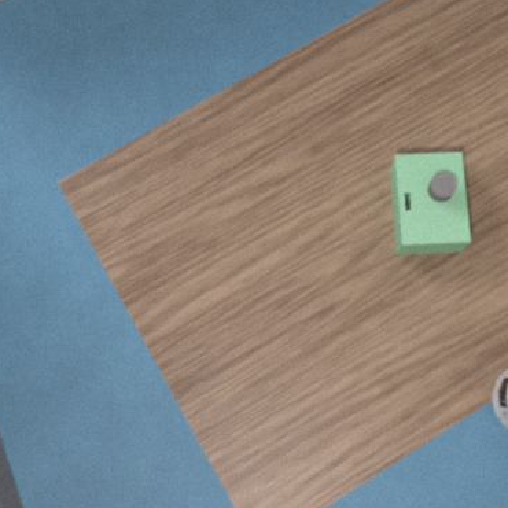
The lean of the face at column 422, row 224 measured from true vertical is 90°.
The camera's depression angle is 79°.
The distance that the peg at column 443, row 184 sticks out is 2.0 centimeters.
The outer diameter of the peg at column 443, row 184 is 2.4 centimeters.
